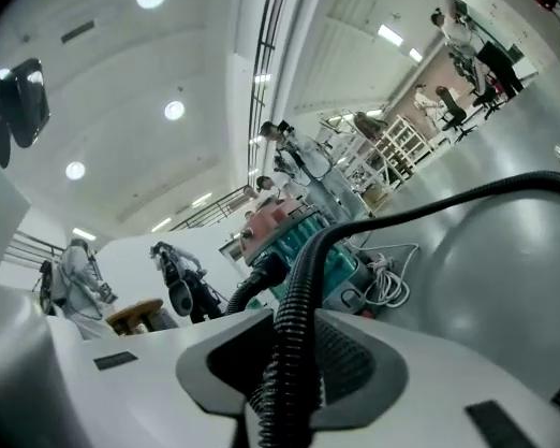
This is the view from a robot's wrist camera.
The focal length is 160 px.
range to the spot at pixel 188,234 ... 4162mm
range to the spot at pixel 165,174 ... 5997mm
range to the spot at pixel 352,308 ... 337mm
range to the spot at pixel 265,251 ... 463mm
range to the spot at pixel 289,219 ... 467mm
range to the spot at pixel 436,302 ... 221mm
